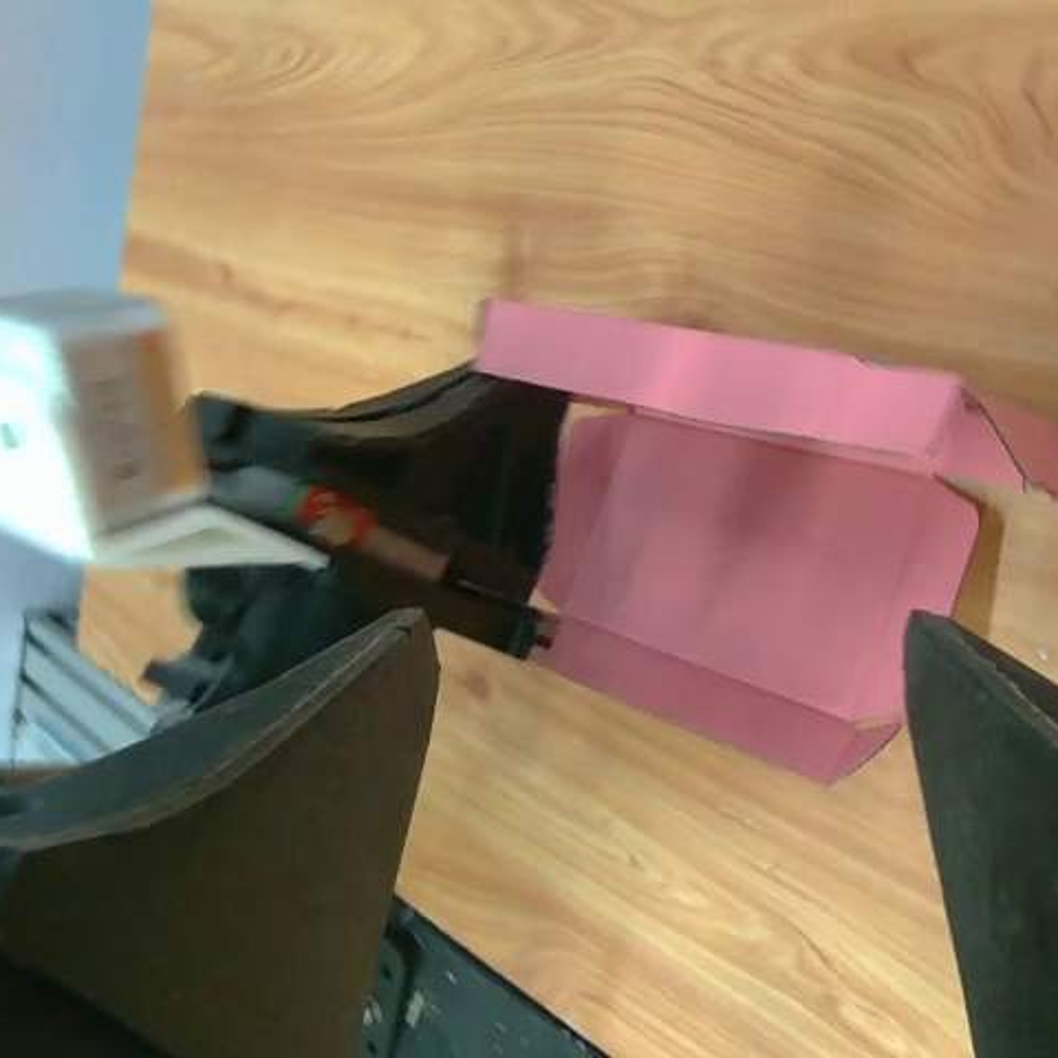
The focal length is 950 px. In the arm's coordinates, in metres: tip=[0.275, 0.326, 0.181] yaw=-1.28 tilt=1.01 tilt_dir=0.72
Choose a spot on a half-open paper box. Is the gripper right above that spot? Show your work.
Half-open paper box: at (765, 527)
Where the gripper would land: (958, 583)
Error right in the image: about -0.062 m
Error up in the image: about 0.017 m
Image right, in the arm's axes = (cos(yaw), sin(yaw)) = (cos(-1.28), sin(-1.28)) = (0.287, -0.958)
Image up, in the arm's axes = (-sin(yaw), cos(yaw)) = (0.958, 0.287)
Move = error right * image right + error up * image up = -0.062 * (0.287, -0.958) + 0.017 * (0.958, 0.287) = (-0.002, 0.064) m
Target = tip + move = (0.275, 0.326) + (-0.002, 0.064) = (0.273, 0.390) m
Length of the move = sqrt((-0.002)^2 + 0.064^2) = 0.064 m
Lined up (within 0.02 m)? 0.064 >= 0.02, so no
